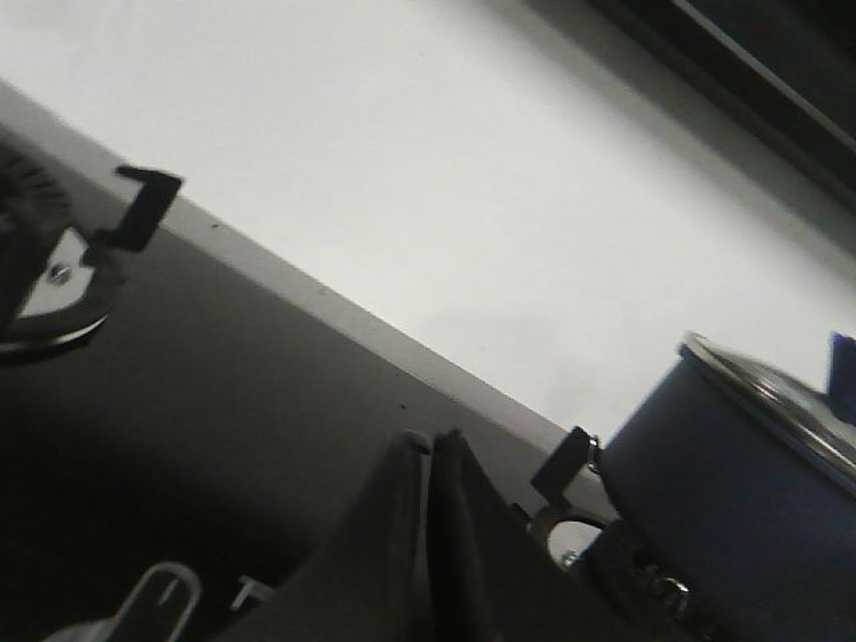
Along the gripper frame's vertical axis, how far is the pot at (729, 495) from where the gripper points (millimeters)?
down by 115
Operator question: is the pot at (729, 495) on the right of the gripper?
Yes.
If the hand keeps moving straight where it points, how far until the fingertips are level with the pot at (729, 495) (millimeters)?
146
